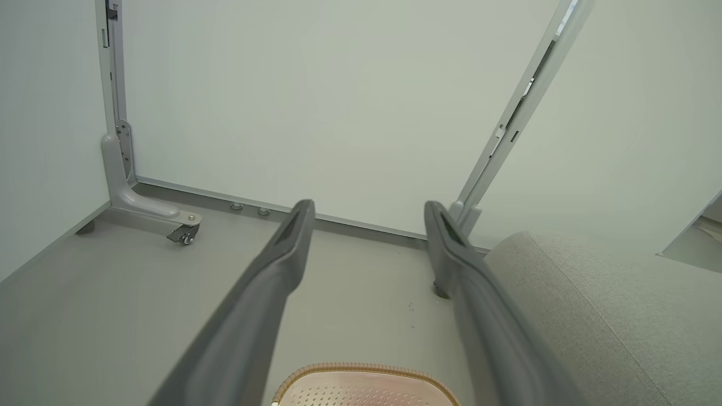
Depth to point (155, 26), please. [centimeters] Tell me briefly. About 59.4cm.
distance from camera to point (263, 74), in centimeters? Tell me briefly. Estimated at 66.5cm.
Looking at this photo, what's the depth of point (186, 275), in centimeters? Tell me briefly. Somewhere near 65.5cm.
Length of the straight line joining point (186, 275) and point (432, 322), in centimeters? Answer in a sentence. My estimate is 63.7cm.
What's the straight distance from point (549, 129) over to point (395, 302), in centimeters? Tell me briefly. roughly 66.2cm
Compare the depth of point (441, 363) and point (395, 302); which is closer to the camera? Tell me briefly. Point (441, 363).
